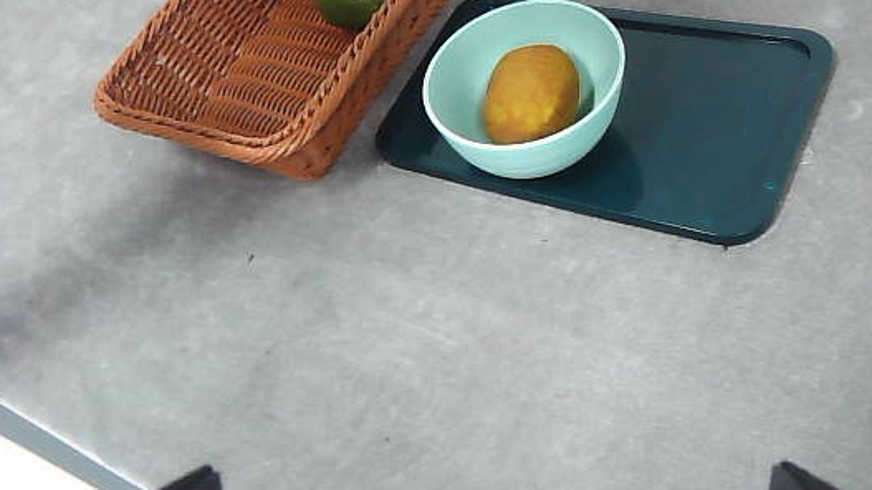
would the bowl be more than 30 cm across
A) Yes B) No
B
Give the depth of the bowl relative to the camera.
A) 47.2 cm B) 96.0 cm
A
